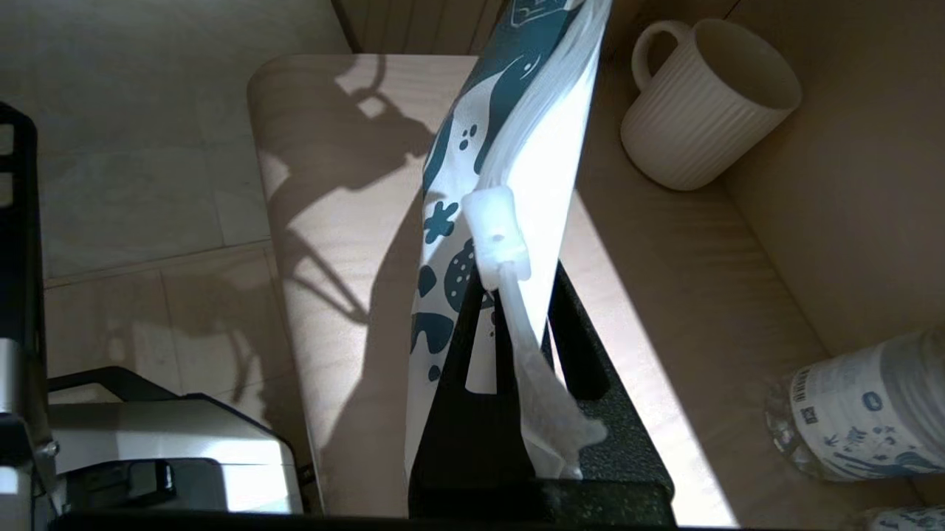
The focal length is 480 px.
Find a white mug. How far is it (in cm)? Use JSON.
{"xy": [720, 94], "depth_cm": 31.8}
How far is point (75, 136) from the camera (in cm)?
115.6
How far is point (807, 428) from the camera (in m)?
0.272
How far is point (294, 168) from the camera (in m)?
0.311
